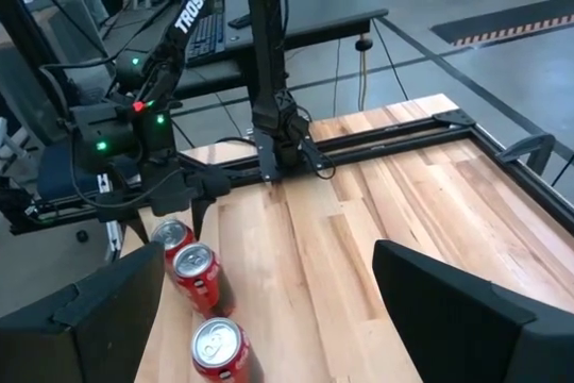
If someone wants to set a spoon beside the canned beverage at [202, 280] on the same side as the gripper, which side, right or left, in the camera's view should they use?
right
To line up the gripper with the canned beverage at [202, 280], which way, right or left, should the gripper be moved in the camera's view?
left
